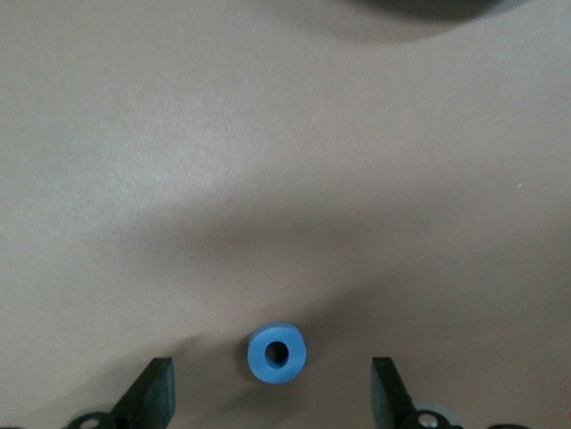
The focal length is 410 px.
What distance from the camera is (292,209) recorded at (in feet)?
0.593

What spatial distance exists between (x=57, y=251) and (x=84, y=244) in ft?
0.035

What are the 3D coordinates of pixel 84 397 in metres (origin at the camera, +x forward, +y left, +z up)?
(0.173, 0.084, -0.077)

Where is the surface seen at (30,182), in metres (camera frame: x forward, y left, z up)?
(0.169, 0.103, 0.013)

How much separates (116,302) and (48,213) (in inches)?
1.78

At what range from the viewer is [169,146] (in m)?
0.175

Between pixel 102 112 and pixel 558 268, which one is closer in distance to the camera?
pixel 102 112

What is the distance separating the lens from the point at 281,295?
181mm

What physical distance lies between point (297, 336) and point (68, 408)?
0.329ft

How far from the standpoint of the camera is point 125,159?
0.567 ft

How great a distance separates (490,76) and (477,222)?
0.225ft

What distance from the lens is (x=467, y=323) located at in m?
0.191

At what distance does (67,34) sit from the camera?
0.169 meters

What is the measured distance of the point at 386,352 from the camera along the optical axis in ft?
0.615

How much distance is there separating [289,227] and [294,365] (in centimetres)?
5.9

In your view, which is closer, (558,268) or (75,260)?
(75,260)

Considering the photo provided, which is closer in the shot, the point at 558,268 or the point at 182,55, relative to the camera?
the point at 182,55

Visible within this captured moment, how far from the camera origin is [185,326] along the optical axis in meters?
0.177

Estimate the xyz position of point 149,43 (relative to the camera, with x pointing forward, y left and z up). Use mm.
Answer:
(172, 57, 71)

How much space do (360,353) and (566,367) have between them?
0.107 meters

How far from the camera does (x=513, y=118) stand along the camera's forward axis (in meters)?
0.191
